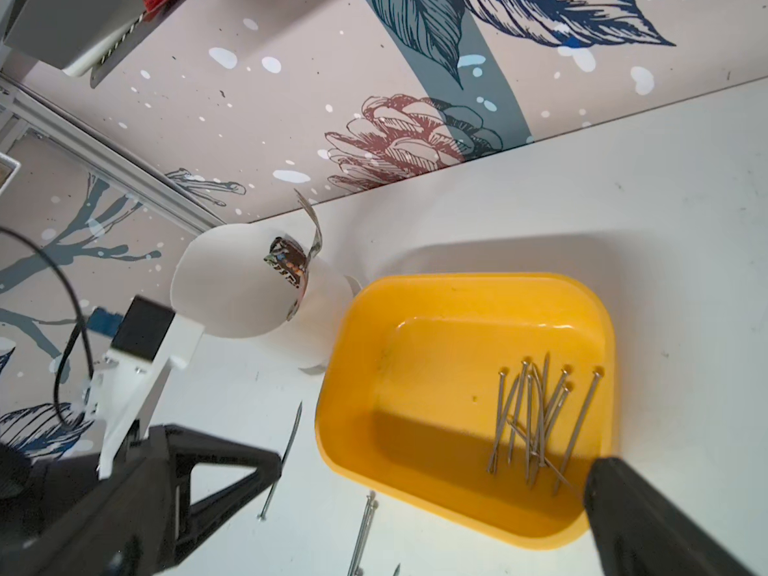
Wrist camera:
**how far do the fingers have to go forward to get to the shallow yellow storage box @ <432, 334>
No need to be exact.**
28 cm.

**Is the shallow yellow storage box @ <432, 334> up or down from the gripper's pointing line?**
Down.

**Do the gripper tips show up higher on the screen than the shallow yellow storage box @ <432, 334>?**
No.

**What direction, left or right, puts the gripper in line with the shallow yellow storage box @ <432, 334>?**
Right.

